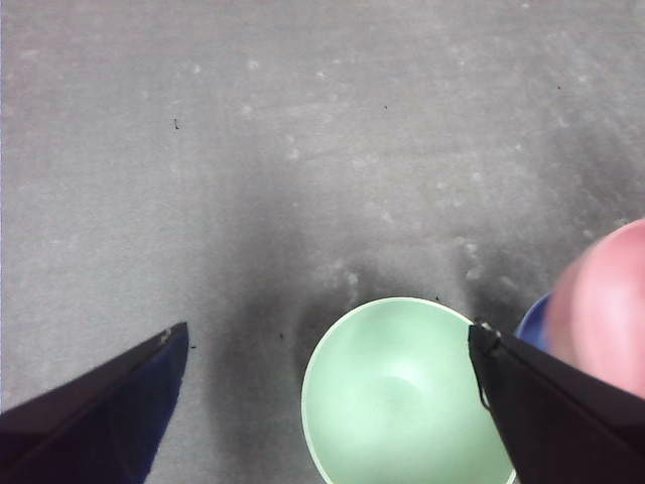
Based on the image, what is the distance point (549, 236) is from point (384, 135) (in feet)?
0.674

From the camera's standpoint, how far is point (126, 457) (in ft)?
0.320

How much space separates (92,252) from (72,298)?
4.6 centimetres

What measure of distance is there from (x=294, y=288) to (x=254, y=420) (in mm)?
117

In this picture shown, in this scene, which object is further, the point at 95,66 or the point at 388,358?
the point at 95,66

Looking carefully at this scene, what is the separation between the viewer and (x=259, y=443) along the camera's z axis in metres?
0.355

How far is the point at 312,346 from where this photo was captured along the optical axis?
39.5 centimetres

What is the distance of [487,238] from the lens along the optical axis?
462 millimetres

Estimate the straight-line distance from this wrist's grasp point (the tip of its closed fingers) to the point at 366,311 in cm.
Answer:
20.8

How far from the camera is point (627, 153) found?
1.749 ft

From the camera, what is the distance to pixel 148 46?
22.05 inches

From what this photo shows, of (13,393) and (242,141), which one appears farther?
(242,141)

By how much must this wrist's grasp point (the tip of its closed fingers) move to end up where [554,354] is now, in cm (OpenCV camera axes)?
(12.0, 3.3, 11.3)

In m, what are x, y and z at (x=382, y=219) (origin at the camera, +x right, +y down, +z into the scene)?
(0.053, -0.024, 0.464)

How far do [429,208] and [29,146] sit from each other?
41.8 cm

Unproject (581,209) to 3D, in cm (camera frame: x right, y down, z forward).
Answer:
(26.6, -3.6, 48.9)

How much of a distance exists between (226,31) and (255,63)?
0.224ft

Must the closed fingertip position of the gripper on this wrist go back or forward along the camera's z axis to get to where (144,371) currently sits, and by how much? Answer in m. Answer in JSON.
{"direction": "back", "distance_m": 0.030}

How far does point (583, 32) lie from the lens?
637 mm

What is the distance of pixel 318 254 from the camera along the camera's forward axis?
43.8 cm

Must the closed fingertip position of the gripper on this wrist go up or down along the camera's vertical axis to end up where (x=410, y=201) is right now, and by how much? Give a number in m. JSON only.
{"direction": "up", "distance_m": 0.070}

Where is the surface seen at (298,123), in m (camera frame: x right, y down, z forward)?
(-0.036, -0.135, 0.518)

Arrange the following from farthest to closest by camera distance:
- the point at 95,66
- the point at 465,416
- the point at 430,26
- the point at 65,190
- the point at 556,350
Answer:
1. the point at 430,26
2. the point at 95,66
3. the point at 65,190
4. the point at 465,416
5. the point at 556,350

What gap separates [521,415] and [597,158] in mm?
515

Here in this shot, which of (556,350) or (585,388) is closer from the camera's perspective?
(585,388)

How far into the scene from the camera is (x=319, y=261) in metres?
0.435

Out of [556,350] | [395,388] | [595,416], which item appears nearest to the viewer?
[595,416]
